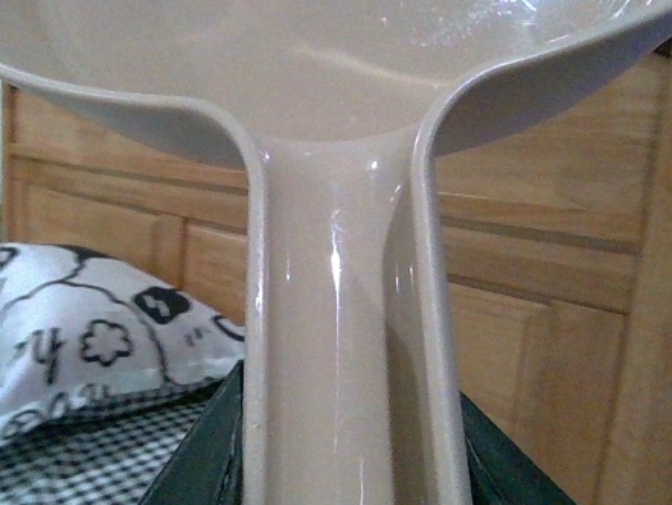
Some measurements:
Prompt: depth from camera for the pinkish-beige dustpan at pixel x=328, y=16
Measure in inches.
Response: 7.0

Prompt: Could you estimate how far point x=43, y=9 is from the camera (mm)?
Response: 180

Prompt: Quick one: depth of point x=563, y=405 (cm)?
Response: 59.0

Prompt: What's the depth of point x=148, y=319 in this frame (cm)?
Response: 74.5

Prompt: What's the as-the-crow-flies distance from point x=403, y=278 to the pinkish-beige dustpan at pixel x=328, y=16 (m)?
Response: 0.111

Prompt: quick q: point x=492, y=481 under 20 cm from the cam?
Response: yes

